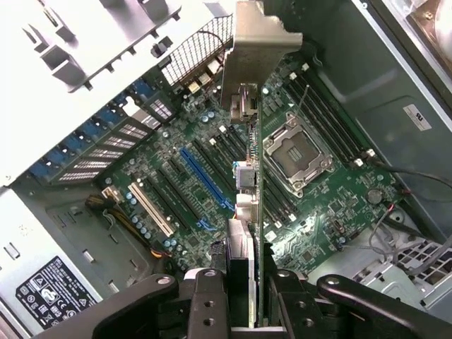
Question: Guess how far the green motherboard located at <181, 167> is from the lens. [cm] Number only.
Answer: 38

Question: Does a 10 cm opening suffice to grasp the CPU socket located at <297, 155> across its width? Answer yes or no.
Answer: Yes.

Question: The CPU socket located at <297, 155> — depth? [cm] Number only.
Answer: 38

